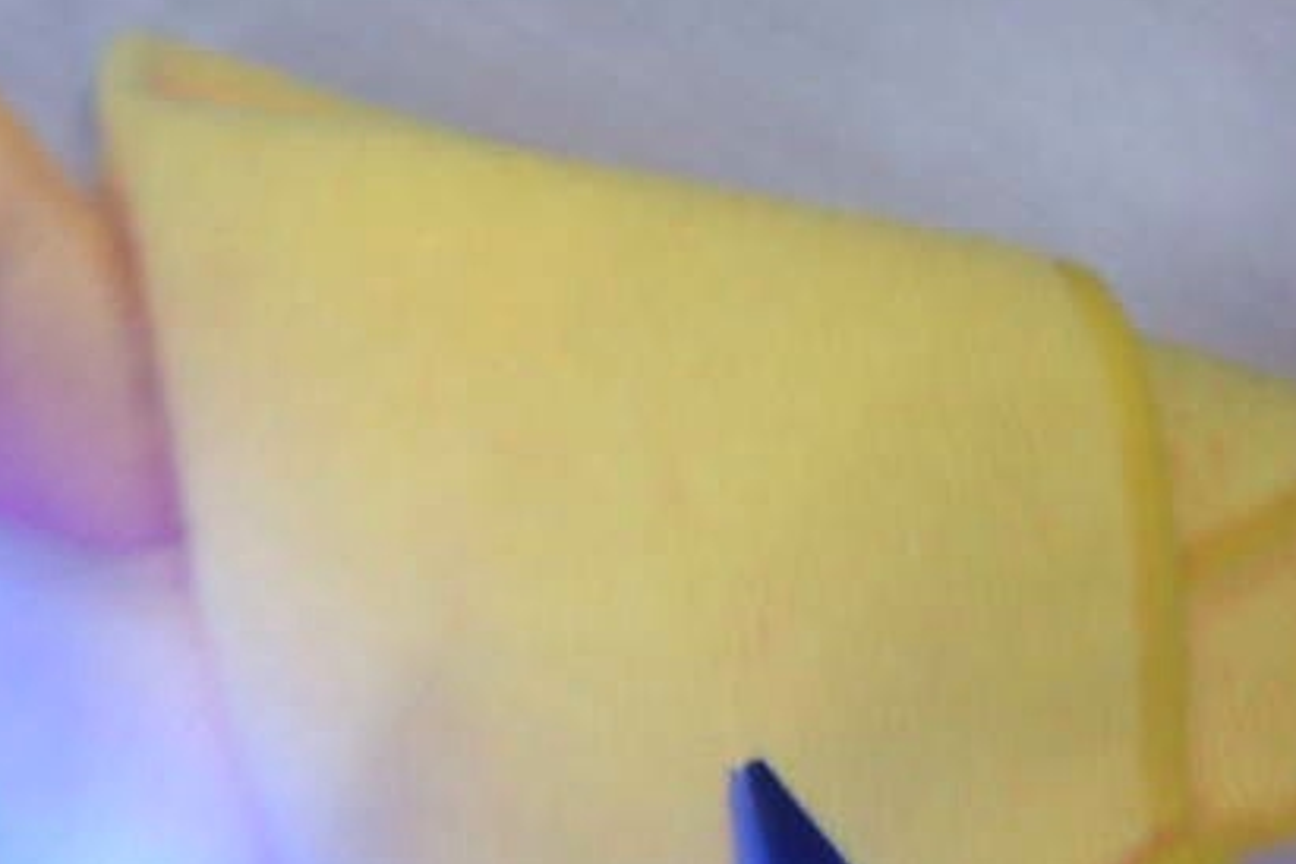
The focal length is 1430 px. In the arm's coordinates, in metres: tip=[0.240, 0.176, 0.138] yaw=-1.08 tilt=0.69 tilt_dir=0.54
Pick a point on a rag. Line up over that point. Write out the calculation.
Rag: pixel (657, 515)
Spot straight below the gripper: (456, 598)
Error right in the picture ≈ 0.027 m
Error up in the picture ≈ 0.013 m
Picture right, in the arm's axes = (cos(yaw), sin(yaw)) = (cos(-1.08), sin(-1.08)) = (0.471, -0.882)
Picture up, in the arm's axes = (-sin(yaw), cos(yaw)) = (0.882, 0.471)
Move = error right · picture right + error up · picture up = 0.027 · (0.471, -0.882) + 0.013 · (0.882, 0.471) = (0.024, -0.018) m
Goal = tip + move = (0.240, 0.176) + (0.024, -0.018) = (0.264, 0.158) m
Distance to move = √(0.024² + (-0.018)²) = 0.030 m
Lined up to begin with (within 0.02 m)? 0.030 ≥ 0.02, so no
